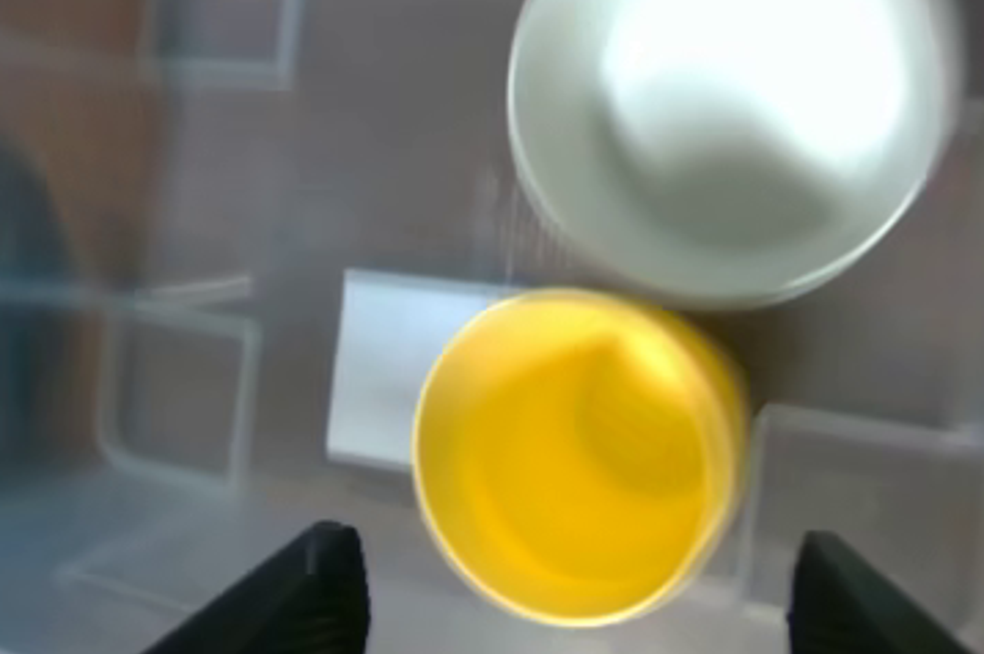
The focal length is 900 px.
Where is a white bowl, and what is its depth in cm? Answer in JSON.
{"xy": [735, 70], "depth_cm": 25.8}
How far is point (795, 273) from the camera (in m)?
0.241
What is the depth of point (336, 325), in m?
0.353
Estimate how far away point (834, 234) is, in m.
0.243
